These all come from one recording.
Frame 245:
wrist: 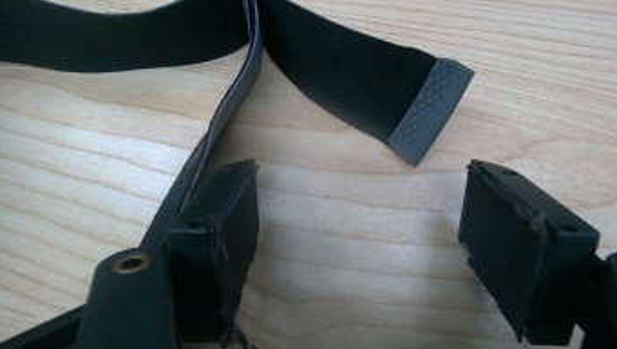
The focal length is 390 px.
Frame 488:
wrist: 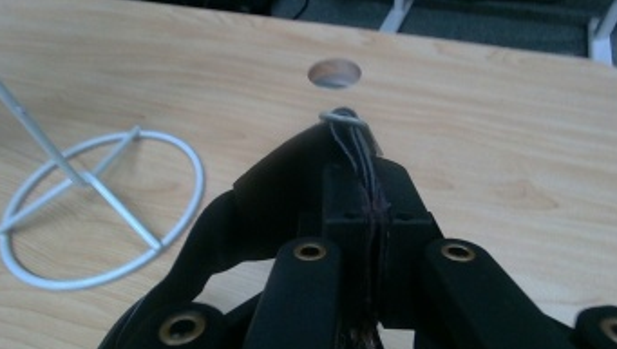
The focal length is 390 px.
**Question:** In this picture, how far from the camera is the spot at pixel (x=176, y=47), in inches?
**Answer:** 16.5

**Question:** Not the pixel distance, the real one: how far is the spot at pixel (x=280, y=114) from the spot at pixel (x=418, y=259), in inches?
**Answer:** 10.6

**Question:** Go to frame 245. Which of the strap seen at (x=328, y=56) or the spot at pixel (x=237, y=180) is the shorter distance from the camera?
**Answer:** spot at pixel (x=237, y=180)

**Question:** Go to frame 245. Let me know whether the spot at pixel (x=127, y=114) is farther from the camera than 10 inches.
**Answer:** No

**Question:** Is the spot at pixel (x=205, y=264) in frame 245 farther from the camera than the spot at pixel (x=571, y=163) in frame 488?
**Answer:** No

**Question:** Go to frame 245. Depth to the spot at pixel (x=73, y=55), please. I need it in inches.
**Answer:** 5.4

